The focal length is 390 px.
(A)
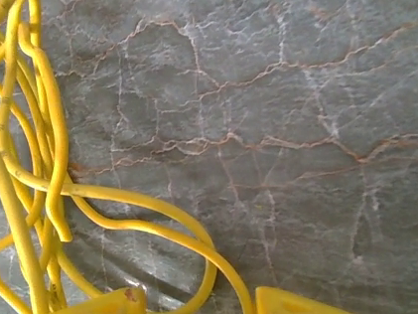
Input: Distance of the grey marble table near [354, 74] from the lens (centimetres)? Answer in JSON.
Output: {"result_cm": 9.3}
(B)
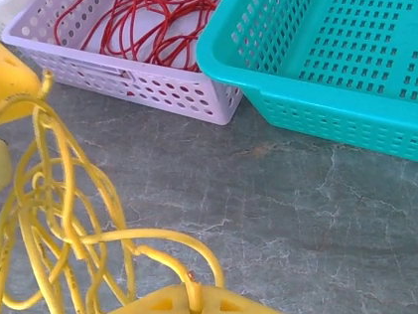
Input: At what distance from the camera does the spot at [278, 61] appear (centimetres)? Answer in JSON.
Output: {"result_cm": 37.1}
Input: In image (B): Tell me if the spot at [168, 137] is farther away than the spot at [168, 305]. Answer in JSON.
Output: {"result": true}
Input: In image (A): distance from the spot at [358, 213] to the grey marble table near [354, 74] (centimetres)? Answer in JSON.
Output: {"result_cm": 3.3}
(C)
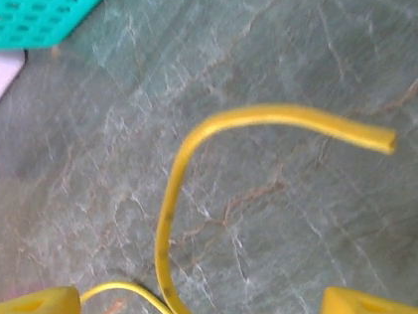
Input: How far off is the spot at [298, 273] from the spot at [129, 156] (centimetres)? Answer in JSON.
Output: {"result_cm": 10.2}
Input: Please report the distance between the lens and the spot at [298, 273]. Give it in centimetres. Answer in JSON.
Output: {"result_cm": 12.6}
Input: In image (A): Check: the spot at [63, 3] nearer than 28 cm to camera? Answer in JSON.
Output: {"result": true}
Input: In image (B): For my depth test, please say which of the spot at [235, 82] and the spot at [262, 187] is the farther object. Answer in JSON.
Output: {"result": "spot at [262, 187]"}
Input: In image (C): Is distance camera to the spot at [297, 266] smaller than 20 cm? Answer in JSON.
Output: {"result": true}
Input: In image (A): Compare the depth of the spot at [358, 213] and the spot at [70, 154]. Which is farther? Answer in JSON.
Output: {"result": "spot at [70, 154]"}
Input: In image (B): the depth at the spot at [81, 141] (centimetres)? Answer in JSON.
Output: {"result_cm": 40.5}
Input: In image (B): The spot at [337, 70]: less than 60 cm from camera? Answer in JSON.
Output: {"result": true}
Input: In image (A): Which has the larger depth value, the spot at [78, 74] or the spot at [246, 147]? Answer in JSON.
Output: {"result": "spot at [78, 74]"}
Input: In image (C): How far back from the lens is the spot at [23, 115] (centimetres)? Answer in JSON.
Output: {"result_cm": 28.6}
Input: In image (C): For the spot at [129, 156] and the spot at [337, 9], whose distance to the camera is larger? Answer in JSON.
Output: {"result": "spot at [129, 156]"}
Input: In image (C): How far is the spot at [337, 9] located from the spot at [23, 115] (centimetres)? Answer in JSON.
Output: {"result_cm": 24.4}
